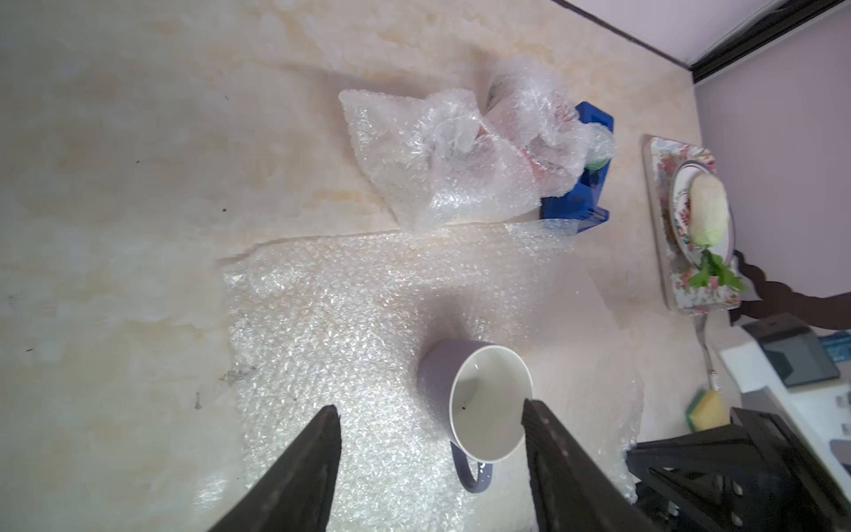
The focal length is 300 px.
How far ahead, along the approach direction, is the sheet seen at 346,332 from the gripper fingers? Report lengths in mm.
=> 168
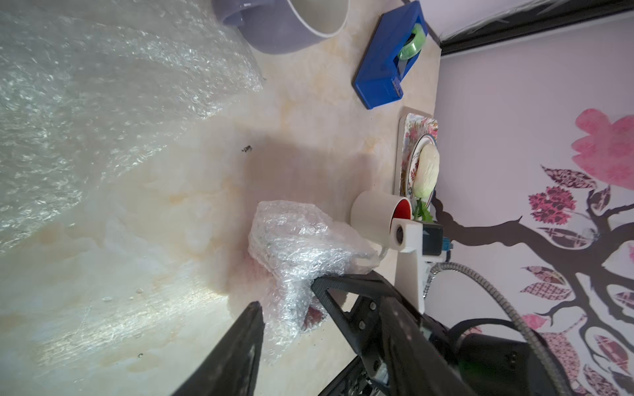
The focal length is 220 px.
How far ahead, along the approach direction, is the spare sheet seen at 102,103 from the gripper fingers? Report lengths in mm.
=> 107
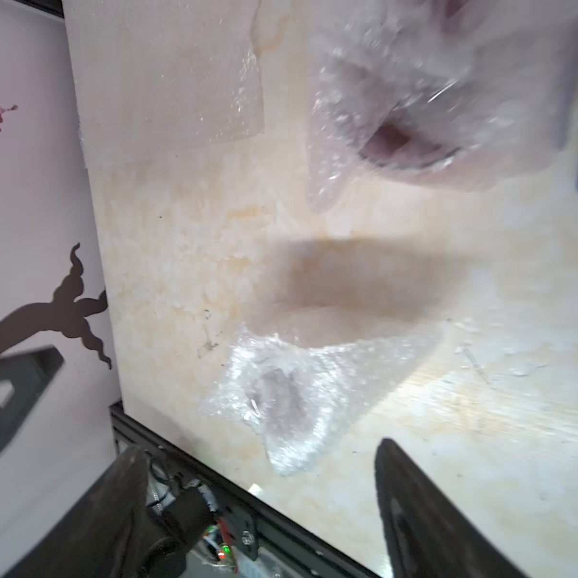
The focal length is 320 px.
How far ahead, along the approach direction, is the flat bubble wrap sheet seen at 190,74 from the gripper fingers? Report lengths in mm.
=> 371
